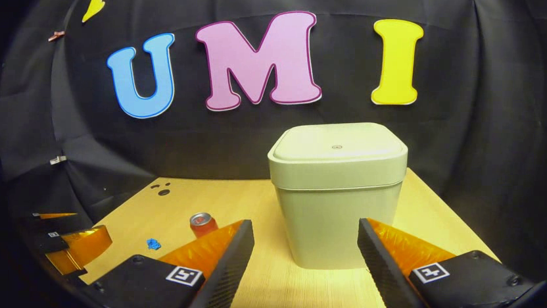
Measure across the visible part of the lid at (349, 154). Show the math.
Real size ≈ 17.3 cm
Edge pixels: (269, 159), (407, 152)
Apparent size = sqrt((407 - 269)^2 + (159 - 152)^2) = 138 px
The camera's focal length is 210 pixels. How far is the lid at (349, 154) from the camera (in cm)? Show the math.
Depth = focal length * real size / apparent size = 210 * 17.3 / 138 = 26.3 cm
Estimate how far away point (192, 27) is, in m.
0.491
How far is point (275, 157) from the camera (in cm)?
26.9
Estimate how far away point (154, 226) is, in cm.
47.4
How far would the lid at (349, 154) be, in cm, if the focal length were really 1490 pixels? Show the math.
Depth = focal length * real size / apparent size = 1490 * 17.3 / 138 = 186.8 cm
